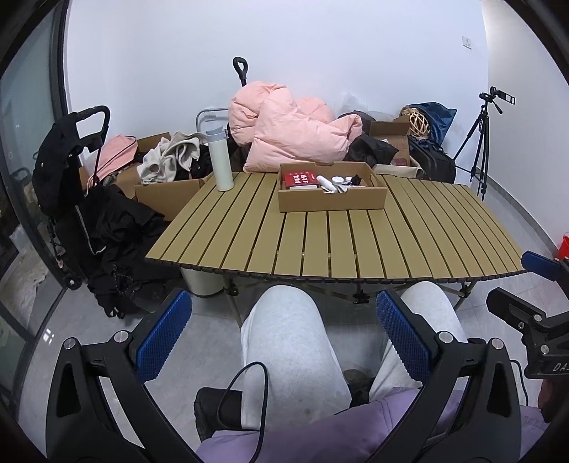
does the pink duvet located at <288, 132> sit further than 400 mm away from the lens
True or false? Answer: True
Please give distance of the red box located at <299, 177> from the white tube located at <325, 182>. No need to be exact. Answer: ~9 cm
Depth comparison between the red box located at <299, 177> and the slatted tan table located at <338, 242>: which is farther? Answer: The red box
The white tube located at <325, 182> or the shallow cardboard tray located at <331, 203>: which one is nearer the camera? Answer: The shallow cardboard tray
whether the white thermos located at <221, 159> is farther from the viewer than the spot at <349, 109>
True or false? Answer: False
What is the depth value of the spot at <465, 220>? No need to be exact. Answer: ~54 cm
